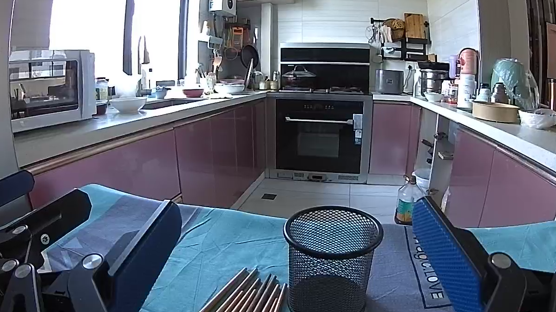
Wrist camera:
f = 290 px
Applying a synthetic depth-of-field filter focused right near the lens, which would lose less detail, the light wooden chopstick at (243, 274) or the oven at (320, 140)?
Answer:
The light wooden chopstick
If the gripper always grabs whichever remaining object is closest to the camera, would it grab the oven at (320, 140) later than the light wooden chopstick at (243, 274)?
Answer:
Yes
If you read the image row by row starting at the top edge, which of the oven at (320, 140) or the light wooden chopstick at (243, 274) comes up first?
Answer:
The oven
